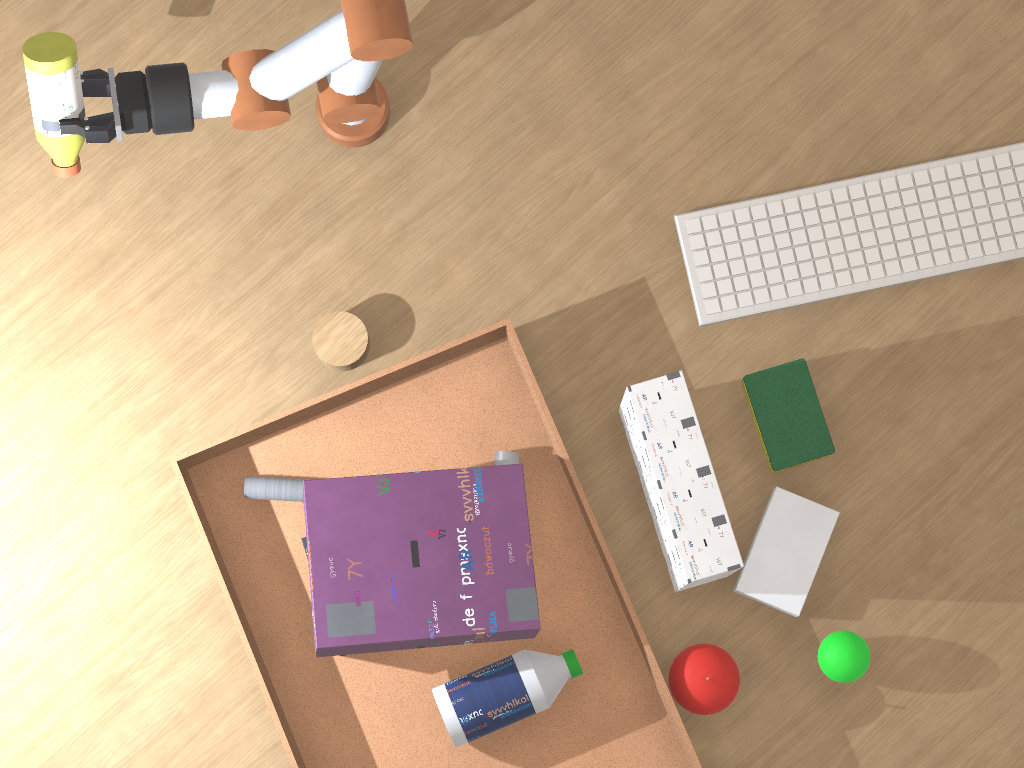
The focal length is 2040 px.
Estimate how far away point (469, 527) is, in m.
2.152
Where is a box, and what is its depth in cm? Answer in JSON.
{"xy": [420, 560], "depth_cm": 213.6}
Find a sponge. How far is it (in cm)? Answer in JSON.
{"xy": [787, 415], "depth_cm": 226.0}
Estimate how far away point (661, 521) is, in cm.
217.7
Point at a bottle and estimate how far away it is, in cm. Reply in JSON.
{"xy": [503, 693], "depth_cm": 217.2}
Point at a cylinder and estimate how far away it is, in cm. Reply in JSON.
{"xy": [341, 341], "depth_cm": 226.7}
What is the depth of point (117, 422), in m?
2.290
